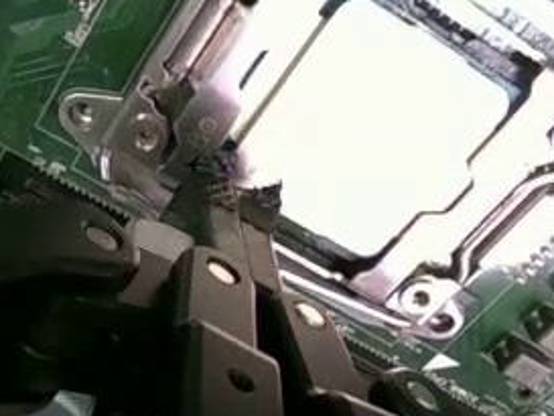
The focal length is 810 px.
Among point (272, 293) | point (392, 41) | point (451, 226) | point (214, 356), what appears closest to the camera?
point (214, 356)

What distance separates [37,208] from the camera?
10.9 cm

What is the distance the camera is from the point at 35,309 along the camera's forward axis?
3.93 inches

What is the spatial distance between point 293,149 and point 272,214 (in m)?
0.013

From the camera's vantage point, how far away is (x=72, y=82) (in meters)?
0.157

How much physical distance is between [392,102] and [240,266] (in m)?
0.050

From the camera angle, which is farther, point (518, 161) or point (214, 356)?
point (518, 161)

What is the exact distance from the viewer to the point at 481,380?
0.201 metres

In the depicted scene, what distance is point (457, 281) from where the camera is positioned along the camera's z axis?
180mm

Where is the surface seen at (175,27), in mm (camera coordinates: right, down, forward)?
(-19, -33, 150)

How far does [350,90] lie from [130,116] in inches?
1.64

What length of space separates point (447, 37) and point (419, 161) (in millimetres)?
24

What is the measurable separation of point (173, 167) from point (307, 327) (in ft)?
0.174

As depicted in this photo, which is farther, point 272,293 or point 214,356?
point 272,293

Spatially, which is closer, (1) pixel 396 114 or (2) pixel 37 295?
(2) pixel 37 295

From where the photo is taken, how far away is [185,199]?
15.3 cm

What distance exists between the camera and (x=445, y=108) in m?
0.157

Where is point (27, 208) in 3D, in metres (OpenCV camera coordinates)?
(-0.034, 0.000, 0.107)

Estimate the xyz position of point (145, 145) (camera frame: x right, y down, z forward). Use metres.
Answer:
(-0.026, -0.012, 0.159)

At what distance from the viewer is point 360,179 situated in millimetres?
163

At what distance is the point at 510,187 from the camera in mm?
169

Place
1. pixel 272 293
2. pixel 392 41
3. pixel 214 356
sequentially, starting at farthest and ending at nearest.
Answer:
pixel 392 41 → pixel 272 293 → pixel 214 356

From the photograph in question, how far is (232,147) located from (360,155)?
0.025 m
